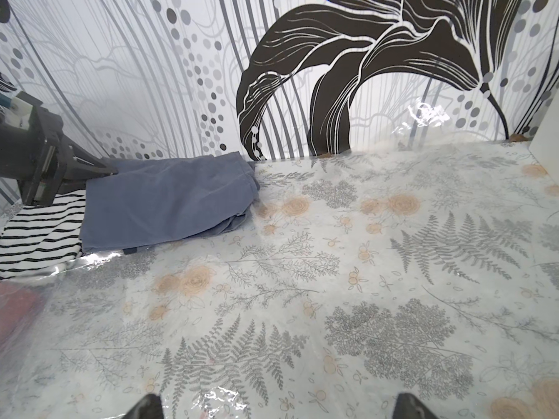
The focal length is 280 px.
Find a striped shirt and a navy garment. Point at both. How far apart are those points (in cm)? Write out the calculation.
Striped shirt: at (38, 241), depth ≈ 46.2 cm
Navy garment: at (166, 200), depth ≈ 41.8 cm
Gap in the image plane ≈ 23.6 cm
Depth gap = 46.2 − 41.8 = 4.4 cm
Total distance = √(gap in the image plane² + depth gap²) = √(23.6² + 4.4²) = 24.0 cm
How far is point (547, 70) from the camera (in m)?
0.38
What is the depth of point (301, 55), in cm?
41.4
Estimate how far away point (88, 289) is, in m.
0.38
